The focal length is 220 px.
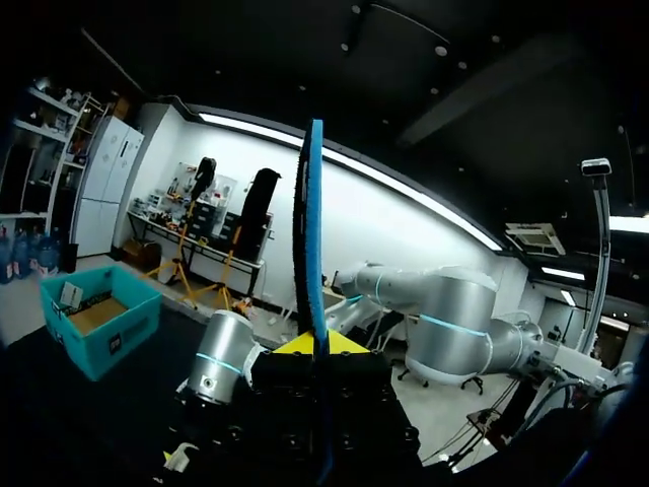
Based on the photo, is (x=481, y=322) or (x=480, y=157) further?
(x=480, y=157)

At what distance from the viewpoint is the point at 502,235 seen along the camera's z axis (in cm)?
330.1

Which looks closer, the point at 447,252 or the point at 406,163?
the point at 406,163

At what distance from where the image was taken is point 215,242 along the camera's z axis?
2618mm

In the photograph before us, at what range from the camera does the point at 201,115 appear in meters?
2.38

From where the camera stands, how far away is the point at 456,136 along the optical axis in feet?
7.44

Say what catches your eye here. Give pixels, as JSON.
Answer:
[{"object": "insole", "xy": [308, 213]}]

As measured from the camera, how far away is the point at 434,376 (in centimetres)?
24.1

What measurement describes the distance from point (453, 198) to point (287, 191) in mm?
2792

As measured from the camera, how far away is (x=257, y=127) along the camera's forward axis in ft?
8.51

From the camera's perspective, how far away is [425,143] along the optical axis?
9.255ft

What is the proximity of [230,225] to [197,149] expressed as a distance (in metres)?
1.66

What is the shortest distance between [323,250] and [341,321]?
2.65m

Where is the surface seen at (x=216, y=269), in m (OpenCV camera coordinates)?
(-1.625, 0.314, 2.993)

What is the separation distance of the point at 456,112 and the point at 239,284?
139.26 inches

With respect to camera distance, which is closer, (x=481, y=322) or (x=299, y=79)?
(x=481, y=322)

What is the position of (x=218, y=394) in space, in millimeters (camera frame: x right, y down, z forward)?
(-187, 261, 286)

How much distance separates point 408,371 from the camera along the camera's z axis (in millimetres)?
2434
